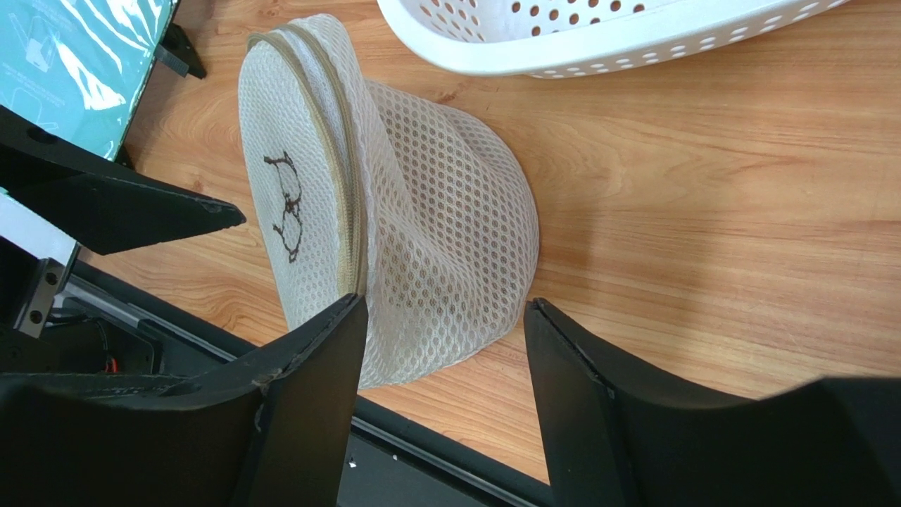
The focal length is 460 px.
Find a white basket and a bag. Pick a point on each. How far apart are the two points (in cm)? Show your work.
White basket: at (558, 39), depth: about 16.1 cm
Bag: at (395, 203), depth: about 16.9 cm
Offset across the image: about 8.2 cm
Depth offset = 16.9 - 16.1 = 0.8 cm
Distance = sqrt(offset across the image^2 + depth offset^2) = sqrt(8.2^2 + 0.8^2) = 8.2 cm
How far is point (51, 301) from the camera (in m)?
0.205
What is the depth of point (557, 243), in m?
0.248
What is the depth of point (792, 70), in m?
0.198
